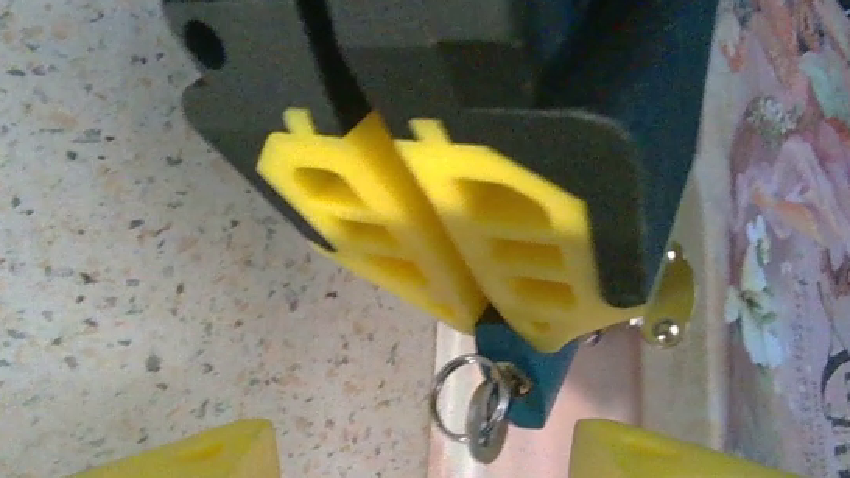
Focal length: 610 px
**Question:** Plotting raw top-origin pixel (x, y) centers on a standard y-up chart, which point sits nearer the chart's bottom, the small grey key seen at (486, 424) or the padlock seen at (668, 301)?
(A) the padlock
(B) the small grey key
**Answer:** A

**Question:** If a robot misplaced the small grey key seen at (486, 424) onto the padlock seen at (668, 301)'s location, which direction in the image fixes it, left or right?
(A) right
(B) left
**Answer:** B

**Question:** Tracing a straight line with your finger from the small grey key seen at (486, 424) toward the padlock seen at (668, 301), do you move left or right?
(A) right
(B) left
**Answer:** A

